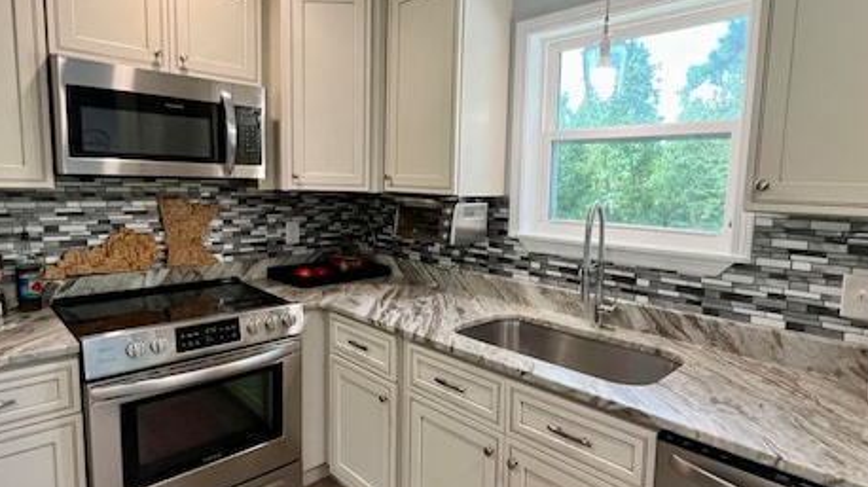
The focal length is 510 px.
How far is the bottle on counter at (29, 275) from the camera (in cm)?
195.1
